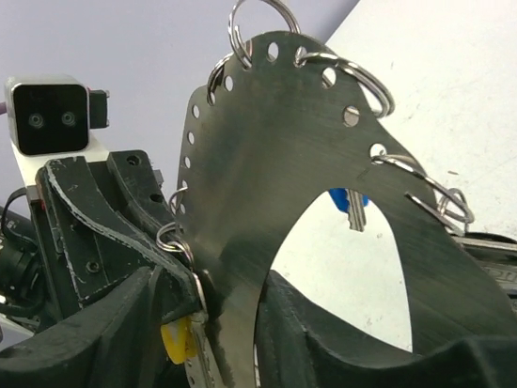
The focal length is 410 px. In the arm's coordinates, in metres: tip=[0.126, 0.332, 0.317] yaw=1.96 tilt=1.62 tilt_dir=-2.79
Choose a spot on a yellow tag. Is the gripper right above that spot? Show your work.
Yellow tag: pixel (177, 333)
Spot straight below the gripper: (205, 274)
Error right in the picture ≈ -0.034 m
Error up in the picture ≈ -0.002 m
Picture right, in the arm's axes = (cos(yaw), sin(yaw)) = (cos(1.96), sin(1.96)) = (-0.379, 0.925)
Picture up, in the arm's axes = (-sin(yaw), cos(yaw)) = (-0.925, -0.379)
Move = error right × picture right + error up × picture up = -0.034 × (-0.379, 0.925) + (-0.002) × (-0.925, -0.379) = (0.015, -0.031) m
Target = tip + move = (0.126, 0.332) + (0.015, -0.031) = (0.141, 0.301) m
Distance to move = √(0.015² + (-0.031)²) = 0.034 m
Lined up (within 0.02 m)? 0.034 ≥ 0.02, so no
